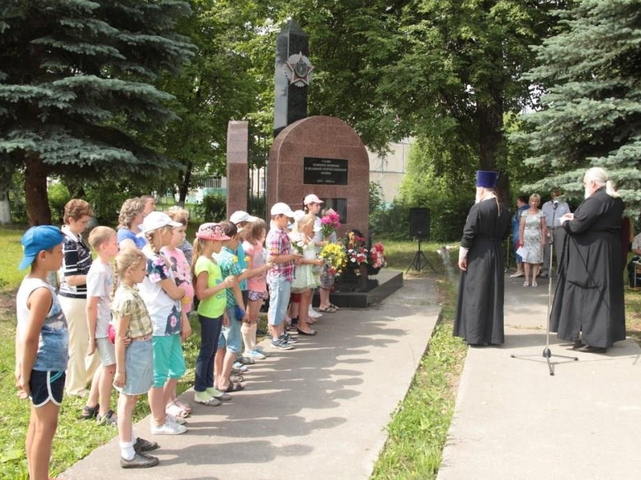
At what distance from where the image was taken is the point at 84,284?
222 inches

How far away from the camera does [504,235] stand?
7.86m

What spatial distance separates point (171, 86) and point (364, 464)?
2128 centimetres

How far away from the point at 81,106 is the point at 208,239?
201 inches

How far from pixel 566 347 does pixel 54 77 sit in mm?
7926

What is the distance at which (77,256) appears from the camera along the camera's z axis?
5.64m

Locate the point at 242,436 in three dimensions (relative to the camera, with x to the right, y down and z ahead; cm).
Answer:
(-58, 146, 486)

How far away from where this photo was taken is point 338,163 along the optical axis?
36.7 ft

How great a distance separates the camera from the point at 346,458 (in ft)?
14.6

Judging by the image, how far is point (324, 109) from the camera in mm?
15578

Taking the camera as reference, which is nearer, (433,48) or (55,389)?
(55,389)

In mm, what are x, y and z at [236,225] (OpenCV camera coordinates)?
(-839, -148, 6563)

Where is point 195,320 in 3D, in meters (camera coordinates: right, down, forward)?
(-1.76, 1.13, 9.19)

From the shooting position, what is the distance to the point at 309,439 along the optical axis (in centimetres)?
479

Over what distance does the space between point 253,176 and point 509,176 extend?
9.39 metres

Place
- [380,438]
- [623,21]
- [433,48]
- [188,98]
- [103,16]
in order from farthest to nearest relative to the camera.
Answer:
[188,98], [433,48], [103,16], [623,21], [380,438]

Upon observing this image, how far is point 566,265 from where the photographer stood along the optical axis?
757cm

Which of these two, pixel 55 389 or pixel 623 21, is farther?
pixel 623 21

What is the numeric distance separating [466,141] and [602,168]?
9.85 metres

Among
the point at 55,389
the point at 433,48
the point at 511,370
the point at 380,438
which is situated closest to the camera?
the point at 55,389

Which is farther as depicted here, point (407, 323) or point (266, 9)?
point (266, 9)

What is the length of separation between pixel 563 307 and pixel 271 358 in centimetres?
339

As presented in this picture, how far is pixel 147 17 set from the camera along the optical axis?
1026 cm
